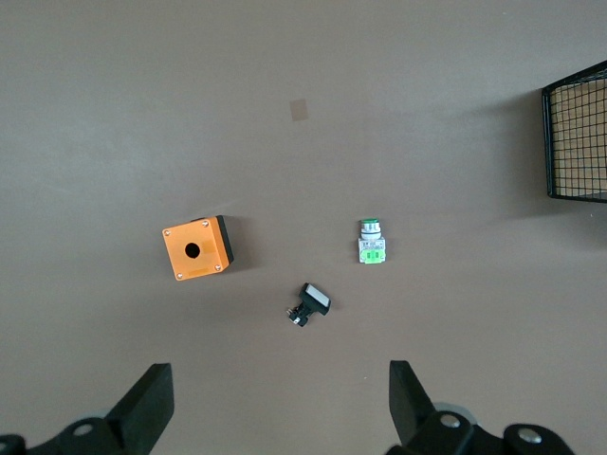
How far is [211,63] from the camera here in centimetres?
53.4

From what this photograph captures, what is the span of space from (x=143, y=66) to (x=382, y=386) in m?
0.62

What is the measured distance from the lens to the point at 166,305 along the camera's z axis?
1.965 ft

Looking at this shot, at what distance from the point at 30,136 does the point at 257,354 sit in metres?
0.50

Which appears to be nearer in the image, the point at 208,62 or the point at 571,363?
the point at 208,62

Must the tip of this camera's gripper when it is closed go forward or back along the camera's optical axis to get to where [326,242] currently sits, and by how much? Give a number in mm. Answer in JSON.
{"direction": "forward", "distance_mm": 401}

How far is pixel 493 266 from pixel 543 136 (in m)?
0.20

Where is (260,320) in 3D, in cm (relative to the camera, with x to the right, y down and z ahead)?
(-7.4, 14.4, 59.3)

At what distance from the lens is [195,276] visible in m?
0.52

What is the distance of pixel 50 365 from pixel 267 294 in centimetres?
40.6

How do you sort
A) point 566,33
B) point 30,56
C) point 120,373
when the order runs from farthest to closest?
point 120,373 → point 30,56 → point 566,33

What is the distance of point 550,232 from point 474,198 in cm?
12.5

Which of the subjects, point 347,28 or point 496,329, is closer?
point 347,28

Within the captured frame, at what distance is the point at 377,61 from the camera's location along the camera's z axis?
20.44 inches

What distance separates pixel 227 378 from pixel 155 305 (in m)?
0.17

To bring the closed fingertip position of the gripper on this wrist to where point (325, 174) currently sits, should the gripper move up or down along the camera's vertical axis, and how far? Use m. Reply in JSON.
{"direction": "up", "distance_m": 0.147}

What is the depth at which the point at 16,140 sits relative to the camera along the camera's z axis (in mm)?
570

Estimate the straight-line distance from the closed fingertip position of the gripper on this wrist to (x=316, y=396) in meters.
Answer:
0.49

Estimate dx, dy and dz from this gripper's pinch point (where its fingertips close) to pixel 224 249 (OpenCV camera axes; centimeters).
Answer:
(-10.9, -3.6, 37.0)

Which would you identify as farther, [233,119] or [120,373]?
[120,373]

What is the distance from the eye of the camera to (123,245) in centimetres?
58.7

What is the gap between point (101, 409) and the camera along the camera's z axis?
637 mm

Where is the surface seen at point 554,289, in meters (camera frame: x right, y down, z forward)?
(0.377, 0.088, 0.555)

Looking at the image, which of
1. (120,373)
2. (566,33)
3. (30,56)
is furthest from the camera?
(120,373)

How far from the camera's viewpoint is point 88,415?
64.1cm

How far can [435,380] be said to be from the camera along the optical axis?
0.59m

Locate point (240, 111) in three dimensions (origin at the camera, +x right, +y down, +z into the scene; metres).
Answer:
(-0.098, -0.178, 0.542)
